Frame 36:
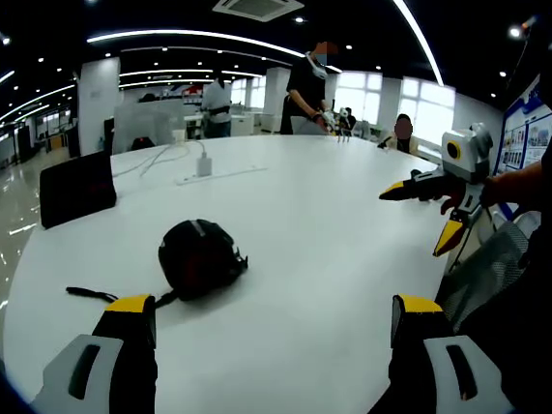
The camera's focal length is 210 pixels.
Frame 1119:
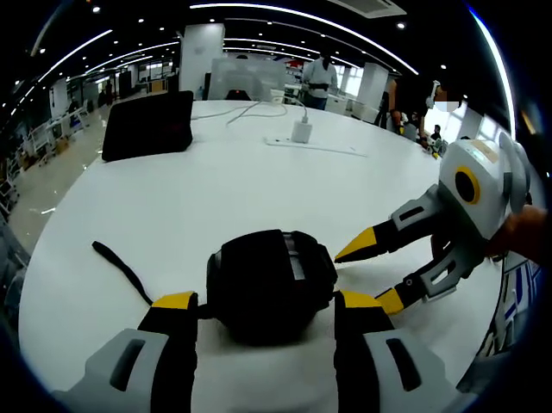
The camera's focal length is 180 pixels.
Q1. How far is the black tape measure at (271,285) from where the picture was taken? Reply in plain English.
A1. The black tape measure at (271,285) sits 87 millimeters from the camera.

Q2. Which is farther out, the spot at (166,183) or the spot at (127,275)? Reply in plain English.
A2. Seen from the camera, of the spot at (166,183) and the spot at (127,275) the further one is the spot at (166,183).

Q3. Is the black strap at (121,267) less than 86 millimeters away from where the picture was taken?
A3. No

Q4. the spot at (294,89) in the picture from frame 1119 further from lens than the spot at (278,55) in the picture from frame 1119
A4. No

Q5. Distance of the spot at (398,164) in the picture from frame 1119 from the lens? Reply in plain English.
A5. Judging by eye, the spot at (398,164) in the picture from frame 1119 is 524 millimeters from the camera.

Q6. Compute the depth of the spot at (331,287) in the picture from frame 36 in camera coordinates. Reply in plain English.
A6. The spot at (331,287) in the picture from frame 36 appears at a camera distance of 254 millimeters.

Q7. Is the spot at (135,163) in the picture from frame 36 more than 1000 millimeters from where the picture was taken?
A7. No

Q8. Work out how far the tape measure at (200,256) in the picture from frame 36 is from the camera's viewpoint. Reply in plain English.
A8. Looking through the camera, the tape measure at (200,256) in the picture from frame 36 is about 189 millimeters away.

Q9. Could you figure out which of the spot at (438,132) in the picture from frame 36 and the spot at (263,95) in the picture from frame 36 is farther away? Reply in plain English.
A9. Checking the spot at (438,132) in the picture from frame 36 against the spot at (263,95) in the picture from frame 36, the farther from the camera turns out to be the spot at (263,95) in the picture from frame 36.

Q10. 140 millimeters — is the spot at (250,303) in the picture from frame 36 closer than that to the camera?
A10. No

